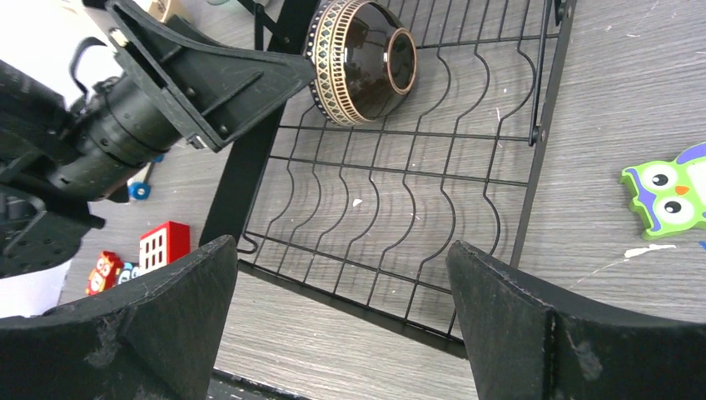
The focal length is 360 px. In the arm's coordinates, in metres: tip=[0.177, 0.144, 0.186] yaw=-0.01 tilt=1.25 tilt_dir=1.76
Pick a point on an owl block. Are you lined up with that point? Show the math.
Owl block: at (665, 183)
Going straight down, the gripper lands at: (457, 285)
Offset right in the picture ≈ 0.142 m
Offset up in the picture ≈ 0.054 m
Picture right, in the arm's axes = (cos(yaw), sin(yaw)) = (cos(-0.01), sin(-0.01)) = (1.000, -0.010)
Picture up, in the arm's axes = (-sin(yaw), cos(yaw)) = (0.010, 1.000)
Move = offset right × picture right + offset up × picture up = 0.142 × (1.000, -0.010) + 0.054 × (0.010, 1.000) = (0.143, 0.053) m
Target = tip + move = (0.177, 0.144) + (0.143, 0.053) = (0.320, 0.197) m
Distance to move = √(0.143² + 0.053²) = 0.153 m
Lined up (within 0.02 m)? 0.153 ≥ 0.02, so no
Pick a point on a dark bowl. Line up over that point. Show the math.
Dark bowl: at (361, 47)
Going straight down, the gripper lands at: (457, 285)
Offset right in the picture ≈ -0.030 m
Offset up in the picture ≈ 0.175 m
Picture right, in the arm's axes = (cos(yaw), sin(yaw)) = (cos(-0.01), sin(-0.01)) = (1.000, -0.010)
Picture up, in the arm's axes = (-sin(yaw), cos(yaw)) = (0.010, 1.000)
Move = offset right × picture right + offset up × picture up = -0.030 × (1.000, -0.010) + 0.175 × (0.010, 1.000) = (-0.028, 0.175) m
Target = tip + move = (0.177, 0.144) + (-0.028, 0.175) = (0.149, 0.319) m
Distance to move = √((-0.028)² + 0.175²) = 0.177 m
Lined up already (within 0.02 m)? 0.177 ≥ 0.02, so no
